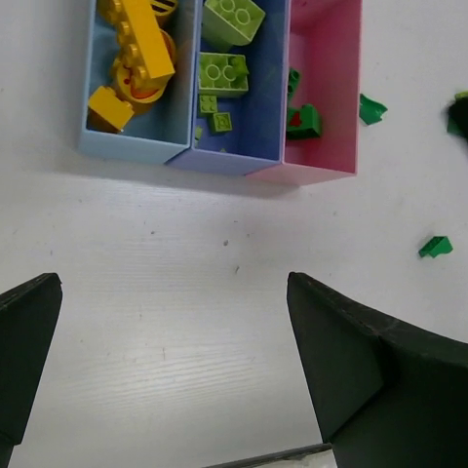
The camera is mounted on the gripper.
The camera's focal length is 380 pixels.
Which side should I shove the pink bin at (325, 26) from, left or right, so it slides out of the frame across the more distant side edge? right
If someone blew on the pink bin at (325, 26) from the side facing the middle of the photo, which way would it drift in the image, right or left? right
